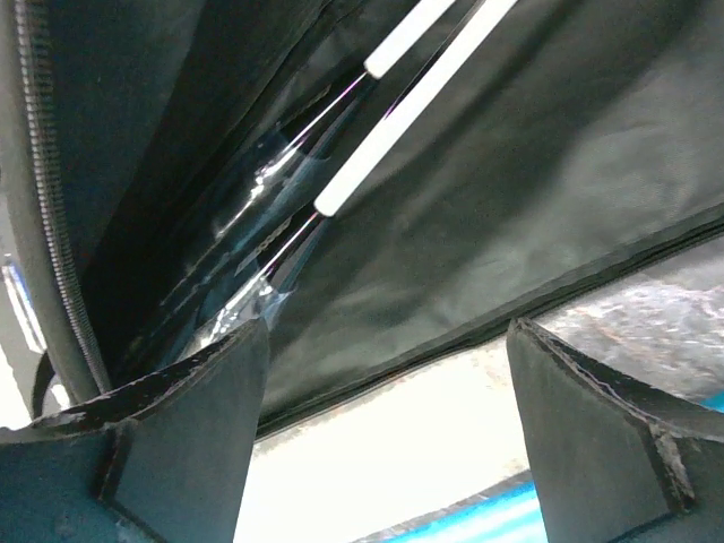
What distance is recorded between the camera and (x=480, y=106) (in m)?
0.192

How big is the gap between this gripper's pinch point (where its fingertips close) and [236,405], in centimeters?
5.1

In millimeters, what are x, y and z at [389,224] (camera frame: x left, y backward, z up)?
(-13, -216, 21)

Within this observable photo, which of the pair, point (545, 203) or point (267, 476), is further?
point (267, 476)

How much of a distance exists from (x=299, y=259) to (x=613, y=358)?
0.475 feet

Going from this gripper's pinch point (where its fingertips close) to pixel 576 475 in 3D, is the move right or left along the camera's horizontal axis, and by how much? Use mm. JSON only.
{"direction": "right", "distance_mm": 33}

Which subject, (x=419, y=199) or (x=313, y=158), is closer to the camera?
(x=419, y=199)

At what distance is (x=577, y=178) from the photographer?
17.6 cm

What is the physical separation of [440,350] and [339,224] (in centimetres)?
7.4

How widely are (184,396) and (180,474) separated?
0.045ft

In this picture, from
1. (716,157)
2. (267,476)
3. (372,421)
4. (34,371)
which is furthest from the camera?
(34,371)

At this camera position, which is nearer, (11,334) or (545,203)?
(545,203)

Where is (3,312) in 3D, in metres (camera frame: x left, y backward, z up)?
(0.261, -0.372, -0.030)

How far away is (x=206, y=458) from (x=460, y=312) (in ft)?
0.414

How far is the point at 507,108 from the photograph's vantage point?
187 mm

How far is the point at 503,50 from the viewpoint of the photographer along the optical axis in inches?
7.34

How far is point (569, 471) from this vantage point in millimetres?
95

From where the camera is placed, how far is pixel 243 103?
0.241 m

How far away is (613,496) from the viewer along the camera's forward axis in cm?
7.6

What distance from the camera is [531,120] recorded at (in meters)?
0.183

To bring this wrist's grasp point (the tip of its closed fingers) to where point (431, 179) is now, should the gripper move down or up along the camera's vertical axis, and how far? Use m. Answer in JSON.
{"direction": "up", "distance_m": 0.056}

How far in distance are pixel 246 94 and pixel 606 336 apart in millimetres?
193

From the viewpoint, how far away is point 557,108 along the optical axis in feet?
0.584

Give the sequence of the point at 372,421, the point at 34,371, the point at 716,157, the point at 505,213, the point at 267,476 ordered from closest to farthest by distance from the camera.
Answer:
the point at 716,157
the point at 505,213
the point at 372,421
the point at 267,476
the point at 34,371

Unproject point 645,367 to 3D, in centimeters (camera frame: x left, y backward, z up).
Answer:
(-10.2, -16.8, -3.4)

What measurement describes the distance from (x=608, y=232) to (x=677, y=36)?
69mm

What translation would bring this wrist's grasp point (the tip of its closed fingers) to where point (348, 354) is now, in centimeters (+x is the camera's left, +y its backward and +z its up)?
(1.4, -8.1, -2.2)
